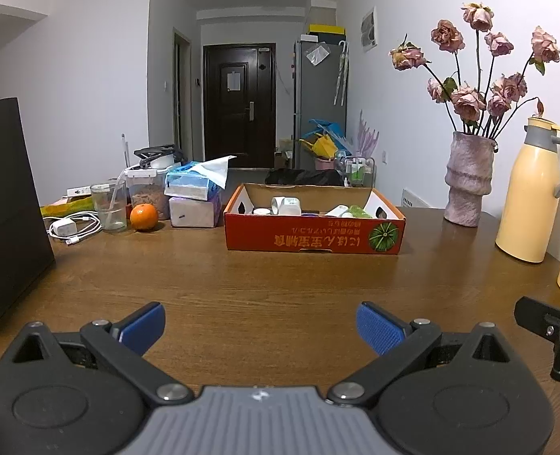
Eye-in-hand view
**Along the viewing direction, how far away is the blue tissue pack at <193, 181> (mm)?**
617

**Using depth, how far is the shallow red cardboard box at <313, 237> from the brown wooden table at <263, 276> (mm)?**
124

**Report the depth value at the spot at pixel <67, 113>. In mm, please.**
2453

**How far does the brown wooden table at <263, 276> lie from the point of view of this shot (mm)?**
475

**Is the shallow red cardboard box at <313, 237> nearer to the camera than the spot at pixel <243, 41>, or the other way round?**
shallow red cardboard box at <313, 237>

